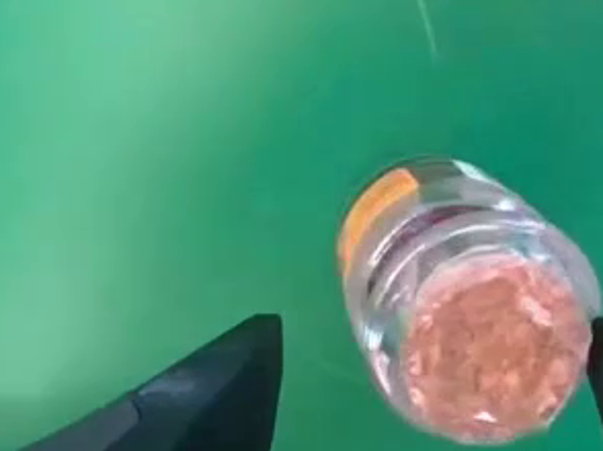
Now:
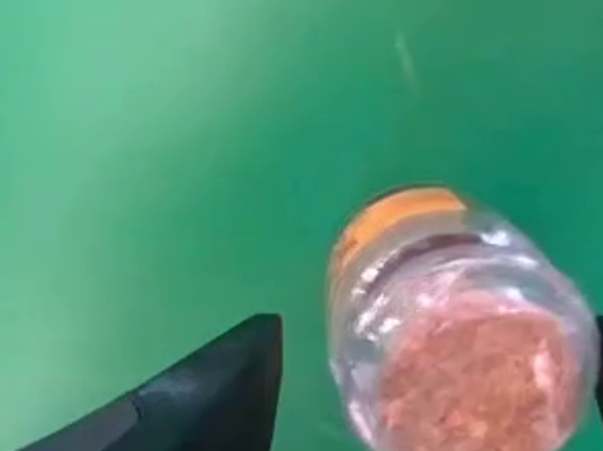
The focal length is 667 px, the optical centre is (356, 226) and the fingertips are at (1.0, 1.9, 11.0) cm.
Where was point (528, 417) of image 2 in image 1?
[537, 373]
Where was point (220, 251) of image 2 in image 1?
[240, 227]
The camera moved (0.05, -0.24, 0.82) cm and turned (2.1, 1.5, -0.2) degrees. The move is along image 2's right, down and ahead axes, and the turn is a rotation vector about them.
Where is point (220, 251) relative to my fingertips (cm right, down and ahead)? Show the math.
Same point in image 1: (240, 227)
Lens distortion: small
Without the rotation = (240, 227) rotated by (-2.1, -1.5, 0.2) degrees = (222, 251)
Shift in x = 222 - 220 = 2 px, too small to triangulate
Estimated depth ~ 14.5 cm
Right of the camera = (x - centre x) * depth / focal length = (220 - 356) * 14.5 / 667 = -3.0 cm
Down from the camera = (y - centre y) * depth / focal length = (251 - 226) * 14.5 / 667 = 0.5 cm
From the fingertips = (right, down, depth) - fingertips = (-3.0, 0.5, 14.5) - (1.0, 1.9, 11.0) = (-4.0, -1.4, 3.5) cm
Between the fingers? no
